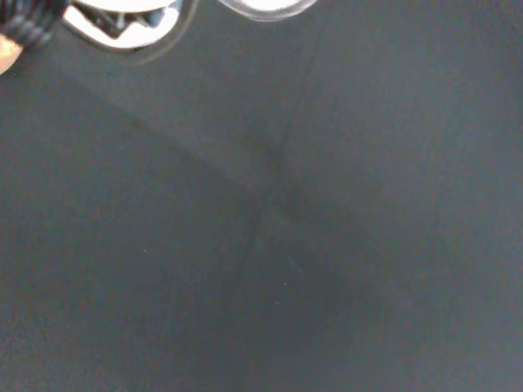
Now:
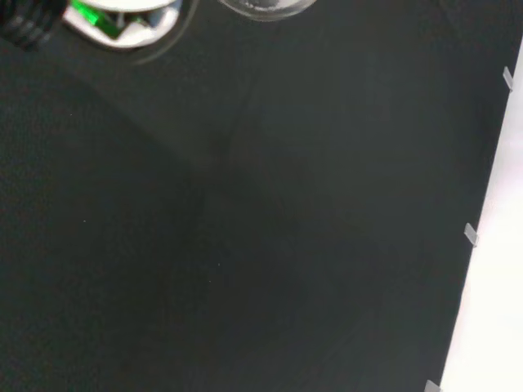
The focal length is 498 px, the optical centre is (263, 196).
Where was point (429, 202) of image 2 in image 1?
[508, 200]
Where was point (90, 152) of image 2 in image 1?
[143, 181]
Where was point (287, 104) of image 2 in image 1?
[337, 112]
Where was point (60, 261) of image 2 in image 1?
[124, 293]
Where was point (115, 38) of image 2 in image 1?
moved
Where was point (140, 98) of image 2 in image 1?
[187, 123]
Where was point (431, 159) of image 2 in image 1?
[503, 153]
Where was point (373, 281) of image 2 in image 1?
[456, 290]
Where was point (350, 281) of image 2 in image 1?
[431, 291]
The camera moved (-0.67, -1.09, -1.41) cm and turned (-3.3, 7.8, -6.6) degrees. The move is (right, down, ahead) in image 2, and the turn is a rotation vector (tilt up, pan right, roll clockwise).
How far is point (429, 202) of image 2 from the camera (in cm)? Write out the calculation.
Same point in image 1: (508, 200)
Lens distortion: small
Corrected for the turn = (508, 200) rotated by (3.3, -7.8, 6.6) degrees = (428, 195)
Disparity in y = 195 − 202 = -7 px, too small to triangulate
Estimated depth ≈ 66.5 cm
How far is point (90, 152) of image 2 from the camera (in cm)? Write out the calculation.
Same point in image 1: (143, 181)
Lens distortion: small
Corrected for the turn = (143, 181) rotated by (3.3, -7.8, 6.6) degrees = (72, 133)
Disparity in y = 133 − 152 = -19 px
Pixels from centre = 133 − 196 = -63 px
Depth = (focal length × move down − pixels from centre × move ahead) ÷ disparity = (498 × (-1.09) − (-63) × (-1.41)) ÷ (-19) = (-542.82 − 88.83) ÷ (-19) = -631.65 ÷ (-19) = 33.2 cm
